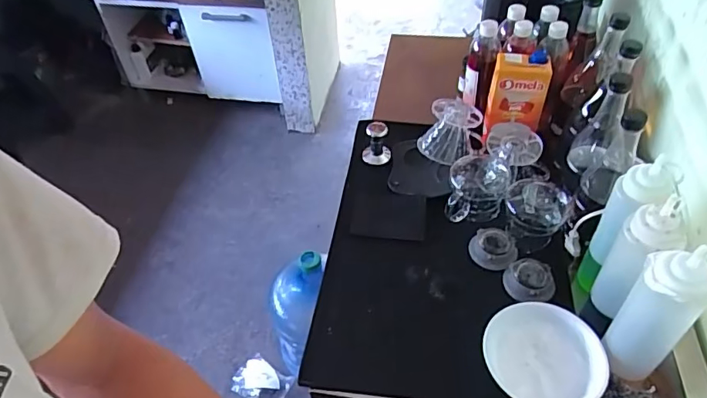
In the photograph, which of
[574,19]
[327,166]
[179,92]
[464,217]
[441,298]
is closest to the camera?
[441,298]

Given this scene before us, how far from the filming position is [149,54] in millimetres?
2639

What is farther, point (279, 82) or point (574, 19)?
point (279, 82)

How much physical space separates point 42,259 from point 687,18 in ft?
3.052

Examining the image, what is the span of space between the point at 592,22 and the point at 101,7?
2.297 m

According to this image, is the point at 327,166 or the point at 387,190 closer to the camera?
the point at 387,190

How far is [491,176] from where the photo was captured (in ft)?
3.056

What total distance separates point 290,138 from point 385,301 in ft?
5.869

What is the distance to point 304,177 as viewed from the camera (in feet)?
7.298

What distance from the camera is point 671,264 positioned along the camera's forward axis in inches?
22.36

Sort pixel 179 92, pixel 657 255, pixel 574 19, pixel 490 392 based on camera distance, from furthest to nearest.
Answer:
pixel 179 92, pixel 574 19, pixel 490 392, pixel 657 255

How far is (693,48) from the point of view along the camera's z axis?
0.774 metres

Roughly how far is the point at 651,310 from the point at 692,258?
0.269 feet

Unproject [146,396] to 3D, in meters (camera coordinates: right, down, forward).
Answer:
(-0.163, 0.155, 0.401)

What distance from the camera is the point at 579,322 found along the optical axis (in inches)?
28.49

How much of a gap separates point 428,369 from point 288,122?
188.6 cm

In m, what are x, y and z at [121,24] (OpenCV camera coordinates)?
(-1.153, -0.867, 2.527)

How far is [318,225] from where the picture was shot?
79.01 inches

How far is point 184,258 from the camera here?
79.56 inches

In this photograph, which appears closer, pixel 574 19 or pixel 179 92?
pixel 574 19

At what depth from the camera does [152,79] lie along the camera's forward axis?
2.720 metres

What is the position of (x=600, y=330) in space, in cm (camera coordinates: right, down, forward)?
(35.7, 19.0, 72.7)

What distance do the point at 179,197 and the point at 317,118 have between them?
30.89 inches
